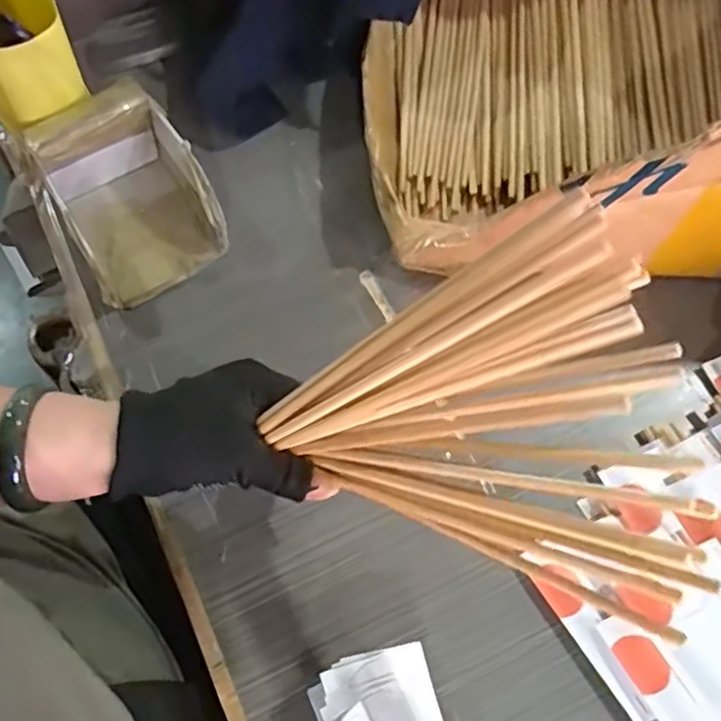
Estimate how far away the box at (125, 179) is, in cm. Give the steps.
Endpoints: (79, 103), (176, 286)
Real span ≈ 15.7 cm
Span in the image = √((176 − 79)² + (286 − 103)²) = 207 px
Focal length ≈ 650 px
Depth = focal length × real span / span in the image = 650 × 15.7 / 207 = 49.3 cm
